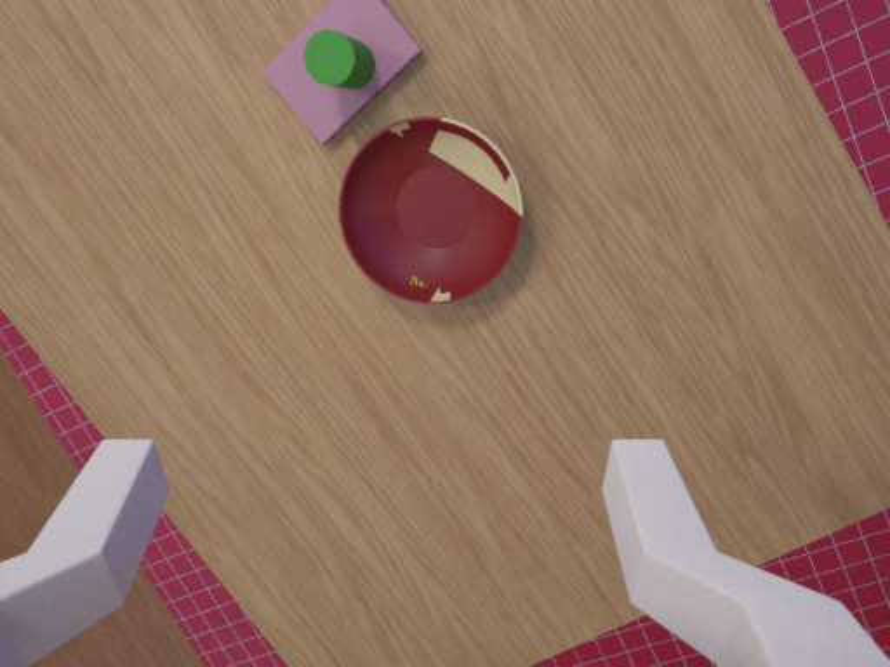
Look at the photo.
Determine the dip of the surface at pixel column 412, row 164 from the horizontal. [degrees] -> 30 deg.
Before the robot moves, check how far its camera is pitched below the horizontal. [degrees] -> 71 deg.
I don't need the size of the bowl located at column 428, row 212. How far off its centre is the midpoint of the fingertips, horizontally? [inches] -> 1.4 inches.
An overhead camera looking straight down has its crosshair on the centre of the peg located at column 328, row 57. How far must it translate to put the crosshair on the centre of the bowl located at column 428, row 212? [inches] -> 3.0 inches.
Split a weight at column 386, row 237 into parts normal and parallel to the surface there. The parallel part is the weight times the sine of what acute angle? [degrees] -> 34 deg.
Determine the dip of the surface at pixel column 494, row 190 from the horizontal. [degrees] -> 37 deg.
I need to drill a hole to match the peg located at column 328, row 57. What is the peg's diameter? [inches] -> 0.9 inches.
